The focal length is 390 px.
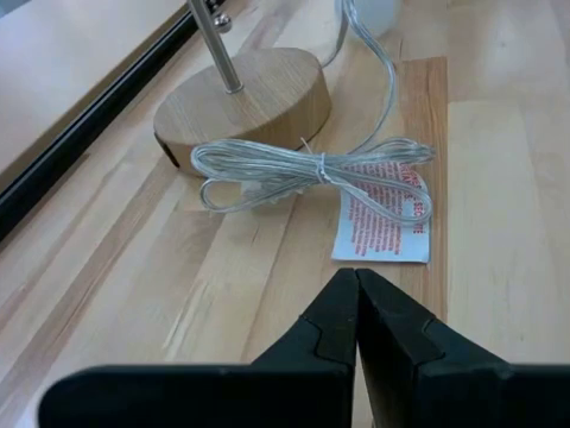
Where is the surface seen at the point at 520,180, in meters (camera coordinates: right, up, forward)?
(0.129, 0.019, 0.198)

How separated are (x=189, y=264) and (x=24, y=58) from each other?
664 millimetres

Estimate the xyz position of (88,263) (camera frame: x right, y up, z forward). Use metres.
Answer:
(-0.129, -0.033, 0.265)

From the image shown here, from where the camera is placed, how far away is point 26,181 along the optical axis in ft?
1.126

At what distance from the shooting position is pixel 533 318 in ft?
0.490

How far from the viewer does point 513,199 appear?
7.54 inches

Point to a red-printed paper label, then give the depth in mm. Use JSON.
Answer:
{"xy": [381, 238], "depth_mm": 200}

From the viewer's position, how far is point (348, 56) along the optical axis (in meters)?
0.355

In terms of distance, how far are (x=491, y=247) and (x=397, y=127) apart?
0.380ft

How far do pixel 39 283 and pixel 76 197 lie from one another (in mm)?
86

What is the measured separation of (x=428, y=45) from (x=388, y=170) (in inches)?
6.96

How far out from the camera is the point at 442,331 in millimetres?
66

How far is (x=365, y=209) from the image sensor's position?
21.7 cm

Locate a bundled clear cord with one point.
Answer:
[295,172]

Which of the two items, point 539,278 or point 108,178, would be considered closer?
point 539,278

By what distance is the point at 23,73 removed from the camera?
2.052ft

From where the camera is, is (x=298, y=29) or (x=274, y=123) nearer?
(x=274, y=123)

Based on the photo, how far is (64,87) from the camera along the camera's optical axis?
0.519 metres

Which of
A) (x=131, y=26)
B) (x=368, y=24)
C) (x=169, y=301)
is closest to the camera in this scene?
(x=169, y=301)
